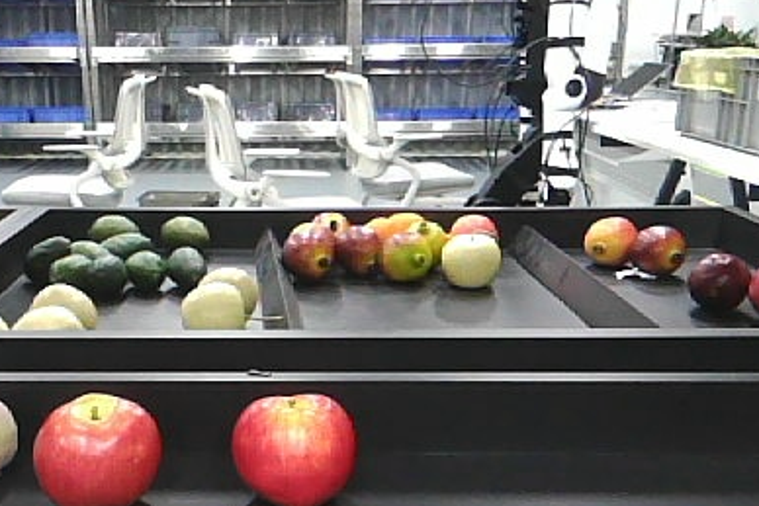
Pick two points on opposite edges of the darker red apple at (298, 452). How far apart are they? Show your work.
Actual size ≈ 9.6 cm
Edges: (233, 452), (355, 452)
Size in the image = 355 − 233 = 122 px
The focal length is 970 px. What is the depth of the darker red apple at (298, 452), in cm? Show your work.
Depth = focal length × actual size / size in the image = 970 × 9.6 / 122 = 76.3 cm
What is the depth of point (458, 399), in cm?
86.2
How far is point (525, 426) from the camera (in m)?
0.870
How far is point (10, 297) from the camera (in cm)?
133.0
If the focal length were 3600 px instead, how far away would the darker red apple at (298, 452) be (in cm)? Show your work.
Depth = focal length × actual size / size in the image = 3600 × 9.6 / 122 = 283.3 cm
